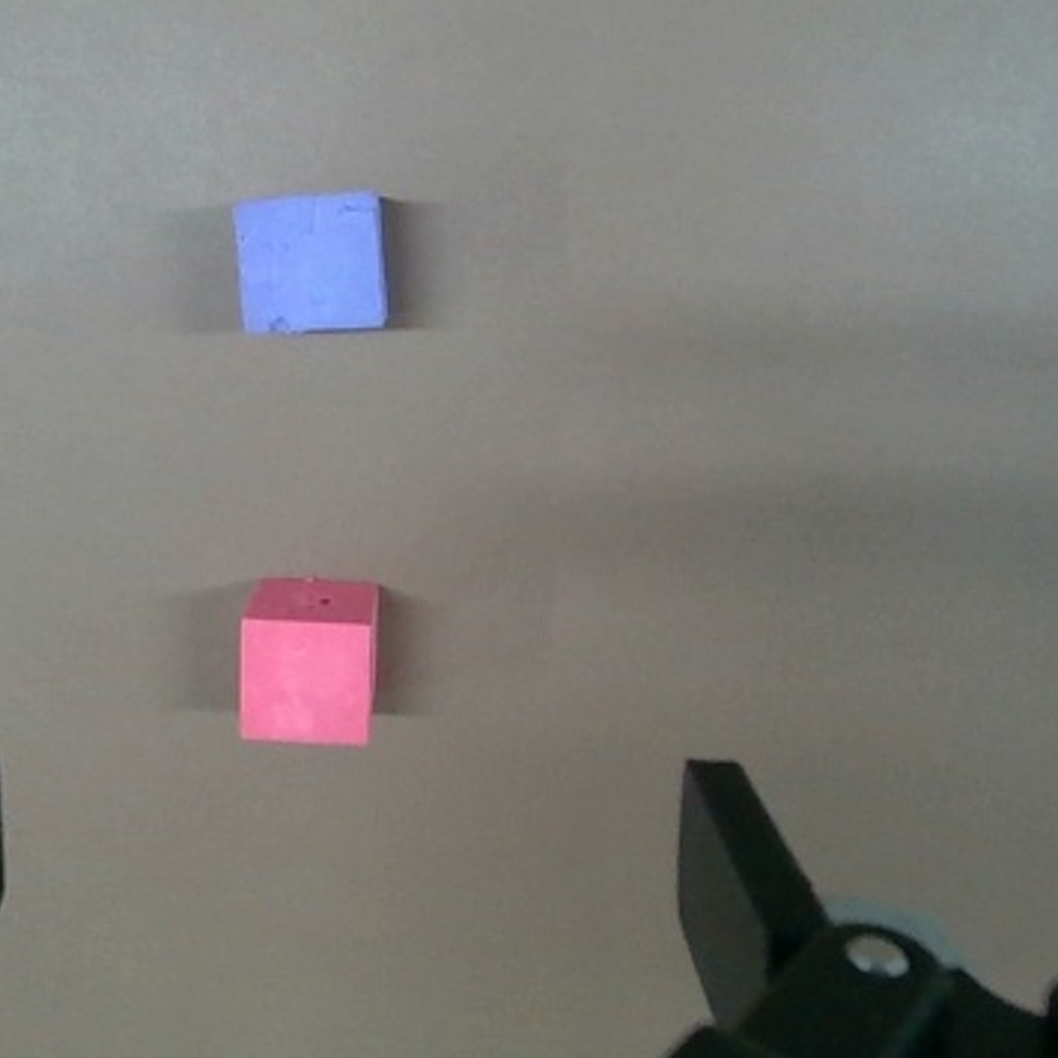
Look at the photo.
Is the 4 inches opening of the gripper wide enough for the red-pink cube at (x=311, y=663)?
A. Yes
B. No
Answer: A. Yes
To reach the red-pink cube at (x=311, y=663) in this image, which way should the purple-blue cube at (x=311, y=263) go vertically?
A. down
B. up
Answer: A. down
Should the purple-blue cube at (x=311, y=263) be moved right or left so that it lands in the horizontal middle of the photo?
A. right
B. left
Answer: A. right
